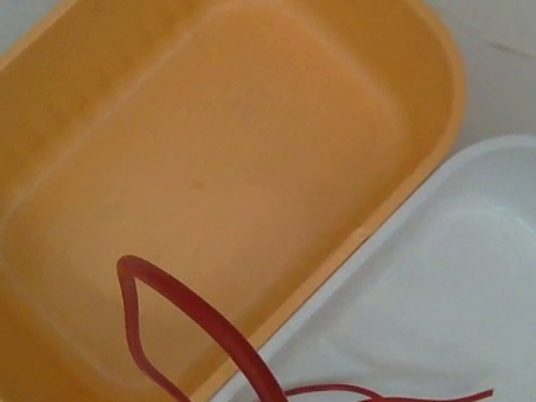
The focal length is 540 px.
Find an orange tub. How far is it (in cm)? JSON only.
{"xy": [239, 96], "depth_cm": 28.8}
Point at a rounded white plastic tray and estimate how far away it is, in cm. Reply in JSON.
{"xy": [525, 279], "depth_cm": 27.8}
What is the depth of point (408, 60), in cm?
25.3
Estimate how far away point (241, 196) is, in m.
0.283
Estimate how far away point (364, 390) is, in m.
0.272
